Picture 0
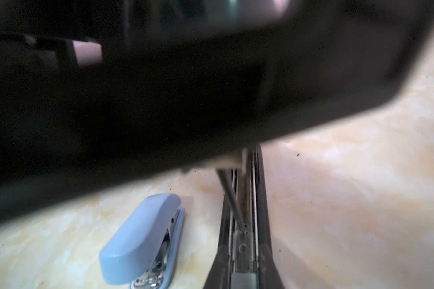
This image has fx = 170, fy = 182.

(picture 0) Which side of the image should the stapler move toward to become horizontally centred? Right
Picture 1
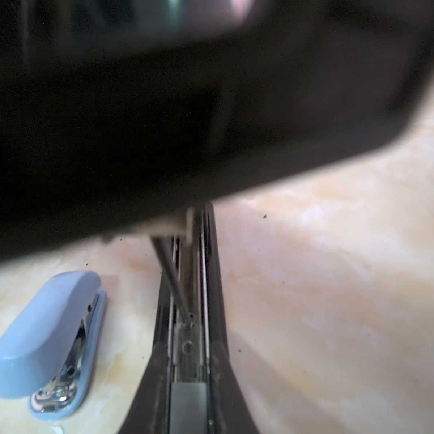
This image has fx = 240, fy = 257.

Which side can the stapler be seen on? Left
